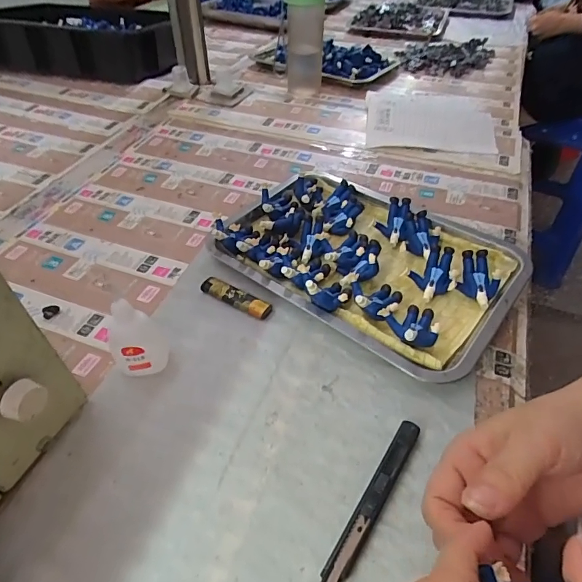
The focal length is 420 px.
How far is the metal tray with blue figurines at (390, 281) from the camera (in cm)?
46.7
